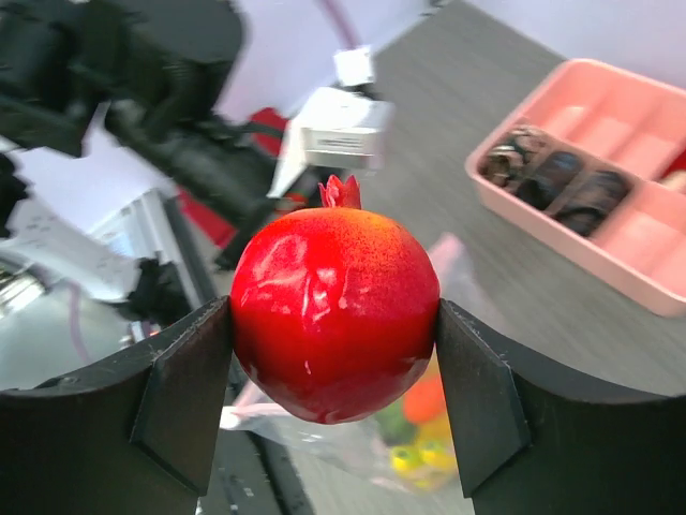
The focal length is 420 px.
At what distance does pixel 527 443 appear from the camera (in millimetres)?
76

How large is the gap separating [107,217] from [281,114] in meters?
0.430

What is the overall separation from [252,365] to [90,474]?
0.063 meters

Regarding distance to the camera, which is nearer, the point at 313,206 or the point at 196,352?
the point at 196,352

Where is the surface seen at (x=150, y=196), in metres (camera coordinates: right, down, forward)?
(-0.409, -0.127, 0.881)

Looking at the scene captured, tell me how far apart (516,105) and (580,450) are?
28.22 inches

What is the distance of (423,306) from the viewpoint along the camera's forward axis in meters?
0.128

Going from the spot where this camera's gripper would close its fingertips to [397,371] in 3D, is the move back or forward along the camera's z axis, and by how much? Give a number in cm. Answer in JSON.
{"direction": "back", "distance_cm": 2.4}

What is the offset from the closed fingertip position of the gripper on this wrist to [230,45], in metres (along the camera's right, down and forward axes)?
(-0.053, -0.121, 0.054)

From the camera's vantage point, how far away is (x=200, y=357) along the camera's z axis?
10.9cm

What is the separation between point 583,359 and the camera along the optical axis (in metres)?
0.492

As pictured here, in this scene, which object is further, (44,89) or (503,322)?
(503,322)

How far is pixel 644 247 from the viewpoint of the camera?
1.697 ft

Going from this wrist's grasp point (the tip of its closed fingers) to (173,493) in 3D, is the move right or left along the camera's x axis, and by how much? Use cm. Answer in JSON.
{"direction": "left", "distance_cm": 3.5}

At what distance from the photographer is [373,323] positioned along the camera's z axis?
11.7 centimetres

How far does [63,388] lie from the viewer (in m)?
0.065

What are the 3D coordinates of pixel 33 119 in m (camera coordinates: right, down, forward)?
(-0.167, -0.074, 0.223)

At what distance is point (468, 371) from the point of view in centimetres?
11.1

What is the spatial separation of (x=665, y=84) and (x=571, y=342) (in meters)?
0.341

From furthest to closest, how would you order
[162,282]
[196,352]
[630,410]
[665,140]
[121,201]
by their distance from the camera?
[121,201] → [162,282] → [665,140] → [196,352] → [630,410]

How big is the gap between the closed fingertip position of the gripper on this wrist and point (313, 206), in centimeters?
12.0

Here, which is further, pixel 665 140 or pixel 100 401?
pixel 665 140

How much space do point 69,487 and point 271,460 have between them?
0.571 metres

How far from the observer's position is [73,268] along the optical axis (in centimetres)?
51.0

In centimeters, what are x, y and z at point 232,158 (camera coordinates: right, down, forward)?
(-7.0, -6.1, 26.0)

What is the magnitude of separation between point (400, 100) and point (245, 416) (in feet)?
2.065

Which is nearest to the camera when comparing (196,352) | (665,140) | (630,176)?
(196,352)
